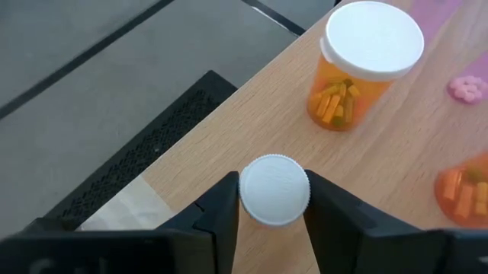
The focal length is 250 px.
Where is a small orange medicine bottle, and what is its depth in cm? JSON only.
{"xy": [371, 41], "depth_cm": 11.3}
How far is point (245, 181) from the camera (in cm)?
9.0
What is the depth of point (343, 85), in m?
0.126
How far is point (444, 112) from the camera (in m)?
0.170
